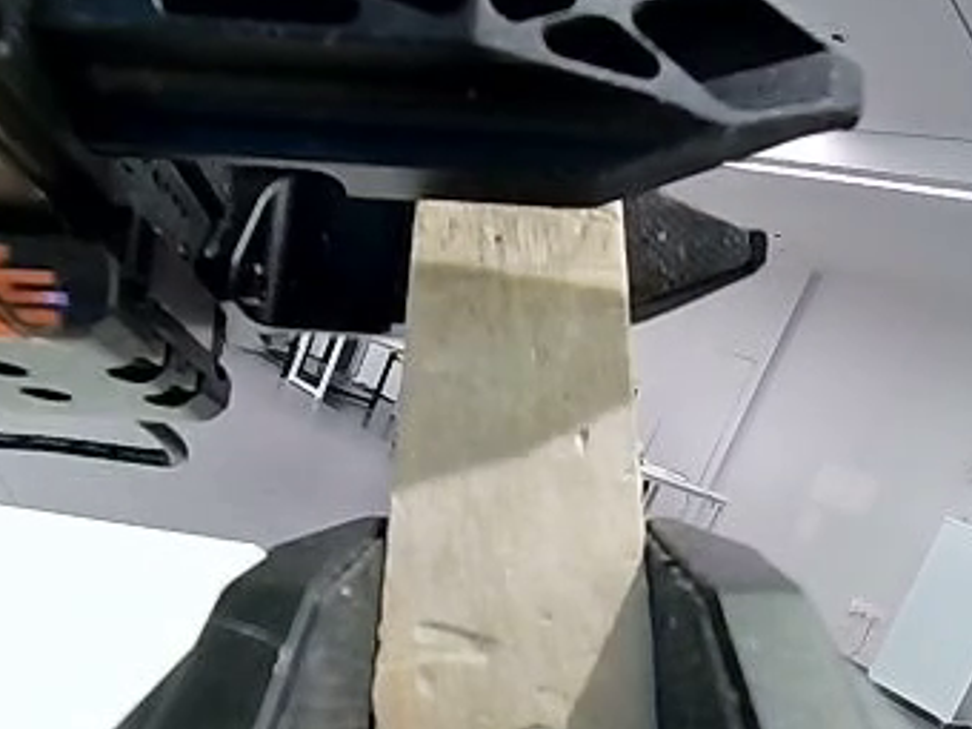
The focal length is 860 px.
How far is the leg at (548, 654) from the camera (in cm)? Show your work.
Real size ~ 2.7 cm
Edges: (378, 654), (650, 654)
Size in the image = 650 - 378 = 272 px
Distance = focal length * real size / size in the image = 860 * 2.7 / 272 = 8.5 cm
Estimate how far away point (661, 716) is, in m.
0.082
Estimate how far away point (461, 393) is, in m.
0.099
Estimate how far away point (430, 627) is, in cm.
8.7
